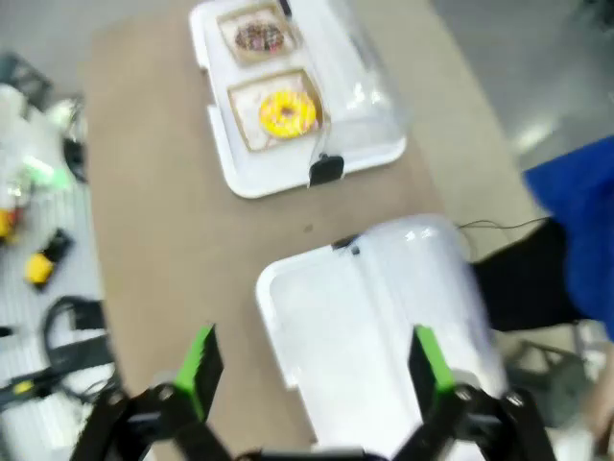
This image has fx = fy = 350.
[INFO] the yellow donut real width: 93 mm
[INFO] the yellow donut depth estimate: 546 mm
